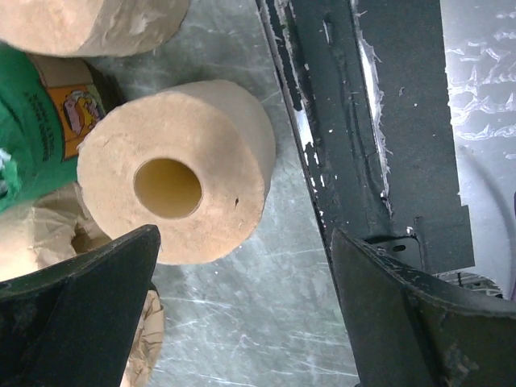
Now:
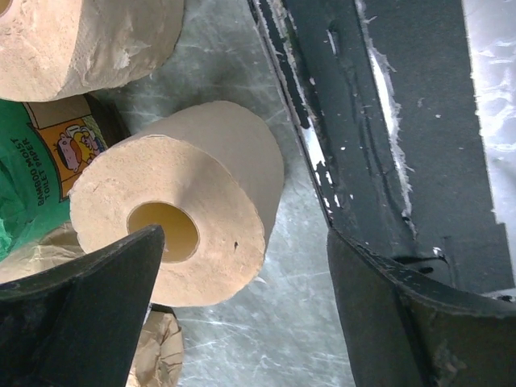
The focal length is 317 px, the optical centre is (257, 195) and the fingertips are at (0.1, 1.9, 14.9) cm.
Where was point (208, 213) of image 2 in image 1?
[213, 170]
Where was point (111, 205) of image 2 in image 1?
[120, 160]
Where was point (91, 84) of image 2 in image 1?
[108, 45]
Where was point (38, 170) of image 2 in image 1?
[46, 126]
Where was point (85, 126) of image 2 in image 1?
[88, 93]
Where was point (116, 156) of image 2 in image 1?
[131, 111]
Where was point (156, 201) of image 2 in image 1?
[164, 158]
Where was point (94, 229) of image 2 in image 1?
[100, 184]
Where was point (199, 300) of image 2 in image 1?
[197, 257]
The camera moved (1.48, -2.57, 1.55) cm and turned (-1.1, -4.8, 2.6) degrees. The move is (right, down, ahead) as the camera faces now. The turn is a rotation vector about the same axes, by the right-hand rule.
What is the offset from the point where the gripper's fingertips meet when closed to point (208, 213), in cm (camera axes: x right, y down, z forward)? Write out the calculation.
Match in image 1: (213, 170)
Lens distortion: small
Without the rotation = (213, 170) rotated by (1.1, 4.8, -2.6) degrees = (239, 166)
Parallax in y = 166 - 213 = -47 px
Pixels from centre = 166 - 195 = -29 px
Depth = (focal length * move down - pixels from centre * move ahead) / parallax = (317 * (-2.57) - (-29) * 1.55) / (-47) = (-814.69 - (-44.95)) / (-47) = -769.74 / (-47) = 16.4 cm
Right of the camera = (x - centre x) * depth / focal length = (208 - 257) * 16.4 / 317 = -2.5 cm
Down from the camera = (y - centre y) * depth / focal length = (213 - 195) * 16.4 / 317 = 0.9 cm
From the fingertips = (right, down, depth) - fingertips = (-2.5, 0.9, 16.4) - (0.1, 1.9, 14.9) = (-2.6, -1.0, 1.5) cm
Between the fingers? no
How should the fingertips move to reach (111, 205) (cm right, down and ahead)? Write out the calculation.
Match in image 1: (120, 160)
Lens distortion: small
Without the rotation = (120, 160) rotated by (1.1, 4.8, -2.6) degrees = (149, 161)
Parallax in y = 161 - 205 = -44 px
Pixels from centre = 161 - 195 = -34 px
Depth = (focal length * move down - pixels from centre * move ahead) / parallax = (317 * (-2.57) - (-34) * 1.55) / (-44) = (-814.69 - (-52.7)) / (-44) = -761.99 / (-44) = 17.3 cm
Right of the camera = (x - centre x) * depth / focal length = (111 - 257) * 17.3 / 317 = -8.0 cm
Down from the camera = (y - centre y) * depth / focal length = (205 - 195) * 17.3 / 317 = 0.5 cm
From the fingertips = (right, down, depth) - fingertips = (-8.0, 0.5, 17.3) - (0.1, 1.9, 14.9) = (-8.1, -1.4, 2.4) cm
Between the fingers? no
